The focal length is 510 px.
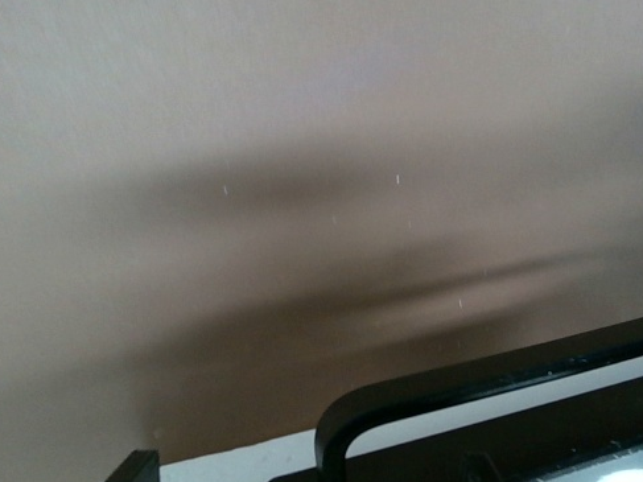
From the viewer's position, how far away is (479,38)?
0.913ft

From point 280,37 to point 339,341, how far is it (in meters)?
0.17

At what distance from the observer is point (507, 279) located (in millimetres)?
325

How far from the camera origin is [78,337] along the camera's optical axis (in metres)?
0.28

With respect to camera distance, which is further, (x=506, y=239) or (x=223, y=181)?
(x=506, y=239)

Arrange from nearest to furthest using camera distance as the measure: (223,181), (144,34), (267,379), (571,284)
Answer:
(144,34)
(223,181)
(267,379)
(571,284)

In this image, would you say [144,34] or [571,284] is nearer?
[144,34]

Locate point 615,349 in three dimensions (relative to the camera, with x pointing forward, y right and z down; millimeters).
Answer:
(185, 111, 41)

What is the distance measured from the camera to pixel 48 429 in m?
0.28

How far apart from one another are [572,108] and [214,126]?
0.21 meters

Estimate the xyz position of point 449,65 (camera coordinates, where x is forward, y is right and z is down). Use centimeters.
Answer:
(27.9, 7.0, -9.5)

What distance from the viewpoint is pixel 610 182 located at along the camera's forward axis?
32.3 cm

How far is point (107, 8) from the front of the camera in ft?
0.78

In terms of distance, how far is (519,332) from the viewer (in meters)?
0.34

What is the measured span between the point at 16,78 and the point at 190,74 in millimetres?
75

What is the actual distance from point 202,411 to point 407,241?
15.8cm

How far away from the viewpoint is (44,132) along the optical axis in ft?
0.80

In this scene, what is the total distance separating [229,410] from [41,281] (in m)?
0.13

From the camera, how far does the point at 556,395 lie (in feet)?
0.72

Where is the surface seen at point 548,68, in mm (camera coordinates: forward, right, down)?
(292, 130, -99)

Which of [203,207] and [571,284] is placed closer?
[203,207]

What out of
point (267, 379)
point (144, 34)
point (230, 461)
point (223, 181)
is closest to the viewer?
point (230, 461)
